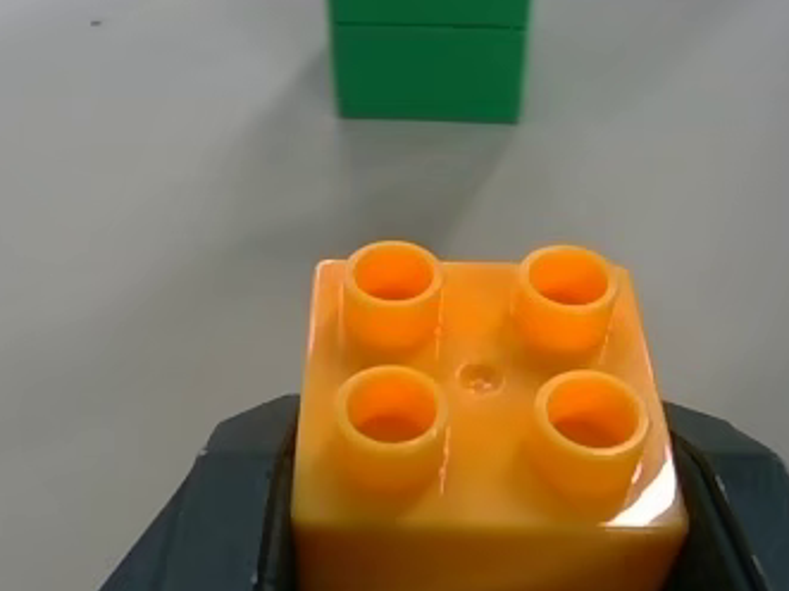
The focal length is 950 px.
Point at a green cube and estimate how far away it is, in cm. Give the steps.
Position in the image: (399, 72)
Endpoints: (333, 70), (524, 75)
Span in the image = sqrt((524 - 333)**2 + (75 - 70)**2) = 191 px
Physical span ~ 3.1 cm
Distance = focal length * physical span / span in the image = 950 * 3.1 / 191 = 15.4 cm
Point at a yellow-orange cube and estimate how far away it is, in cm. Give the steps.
Position in the image: (487, 513)
Endpoints: (295, 479), (678, 489)
Span in the image = sqrt((678 - 295)**2 + (489 - 479)**2) = 383 px
Physical span ~ 3.0 cm
Distance = focal length * physical span / span in the image = 950 * 3.0 / 383 = 7.4 cm
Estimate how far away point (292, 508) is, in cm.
7.3
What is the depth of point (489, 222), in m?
0.143
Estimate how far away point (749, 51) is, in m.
0.161
